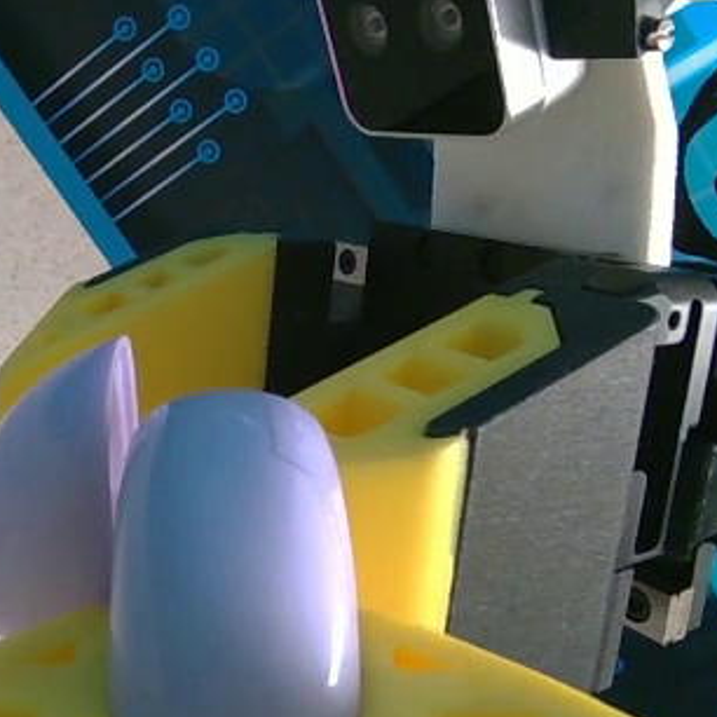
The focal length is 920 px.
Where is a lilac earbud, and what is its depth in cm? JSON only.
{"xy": [233, 593], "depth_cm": 6.6}
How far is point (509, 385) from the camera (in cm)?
11.2
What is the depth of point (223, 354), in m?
0.18
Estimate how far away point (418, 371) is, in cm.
12.3
